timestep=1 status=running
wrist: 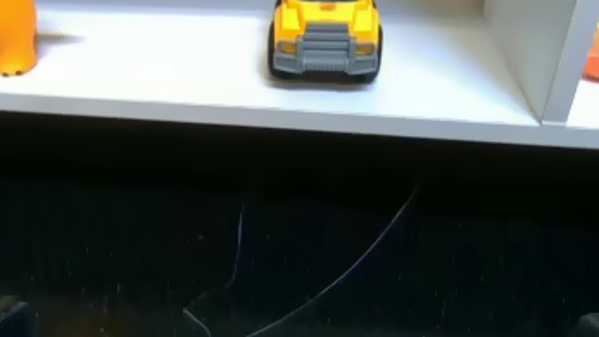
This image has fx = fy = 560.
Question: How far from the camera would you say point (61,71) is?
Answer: 13.0 inches

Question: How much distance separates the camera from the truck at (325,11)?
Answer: 11.5 inches

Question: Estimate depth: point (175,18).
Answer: 16.2 inches

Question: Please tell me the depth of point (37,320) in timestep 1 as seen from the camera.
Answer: 11.3 inches

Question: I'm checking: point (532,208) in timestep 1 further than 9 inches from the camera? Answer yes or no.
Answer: Yes

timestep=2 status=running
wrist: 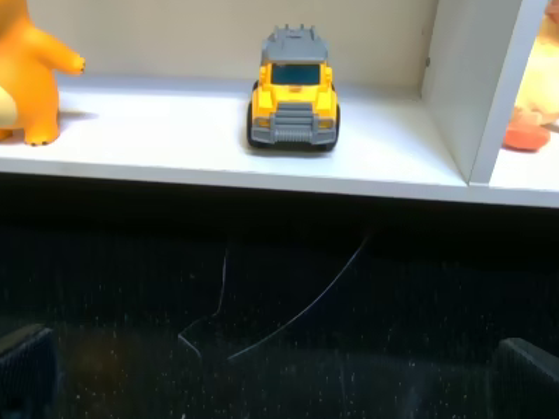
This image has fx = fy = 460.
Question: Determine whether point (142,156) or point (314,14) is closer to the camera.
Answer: Point (142,156)

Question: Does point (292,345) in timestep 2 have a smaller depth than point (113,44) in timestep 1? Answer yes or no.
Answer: Yes

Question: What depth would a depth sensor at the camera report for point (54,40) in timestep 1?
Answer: 14.7 inches

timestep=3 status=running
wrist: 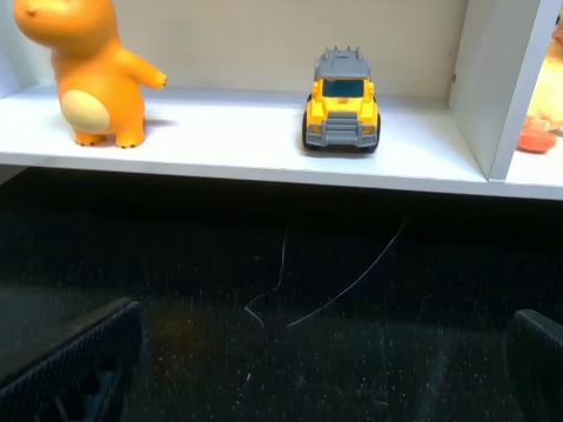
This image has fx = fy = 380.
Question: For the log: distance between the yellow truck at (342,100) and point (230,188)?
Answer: 8.1 inches

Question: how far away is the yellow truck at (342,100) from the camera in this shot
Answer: 11.4 inches

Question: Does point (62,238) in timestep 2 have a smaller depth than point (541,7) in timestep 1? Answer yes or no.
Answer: No

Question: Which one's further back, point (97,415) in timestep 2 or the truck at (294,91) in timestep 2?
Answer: The truck at (294,91) in timestep 2

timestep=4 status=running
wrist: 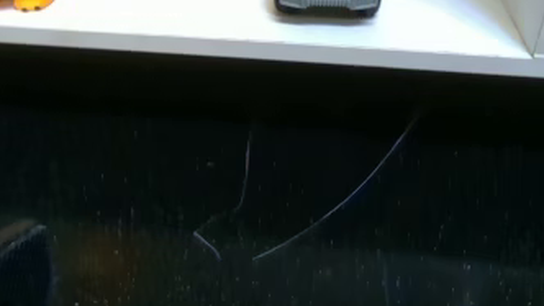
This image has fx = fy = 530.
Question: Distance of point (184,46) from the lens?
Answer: 11.9 inches

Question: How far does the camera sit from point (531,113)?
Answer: 15.4 inches

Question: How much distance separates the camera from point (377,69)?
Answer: 17.3 inches

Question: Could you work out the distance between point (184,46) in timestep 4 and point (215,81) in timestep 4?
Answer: 5.1 inches

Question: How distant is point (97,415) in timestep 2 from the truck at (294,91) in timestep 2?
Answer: 8.9 inches

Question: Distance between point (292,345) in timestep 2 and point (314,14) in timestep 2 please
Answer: 11.7 inches

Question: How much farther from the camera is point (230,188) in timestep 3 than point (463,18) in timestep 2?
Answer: 5.0 inches

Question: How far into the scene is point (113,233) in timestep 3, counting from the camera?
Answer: 15.5 inches

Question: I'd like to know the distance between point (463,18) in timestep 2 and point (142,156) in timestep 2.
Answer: 9.7 inches

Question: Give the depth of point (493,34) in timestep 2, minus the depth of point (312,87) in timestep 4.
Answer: -5.9 inches

